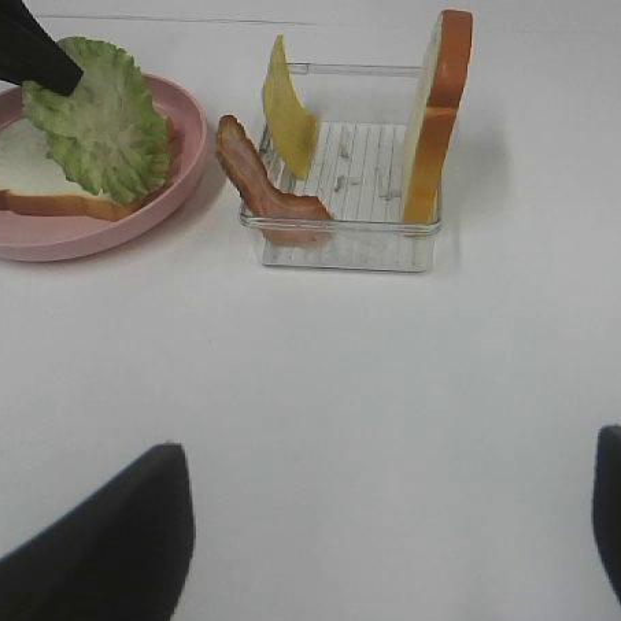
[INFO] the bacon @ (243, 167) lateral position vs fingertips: Left 3 in
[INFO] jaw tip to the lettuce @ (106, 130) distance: 17 in
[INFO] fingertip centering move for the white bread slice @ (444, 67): Right 2 in, then up 2 in
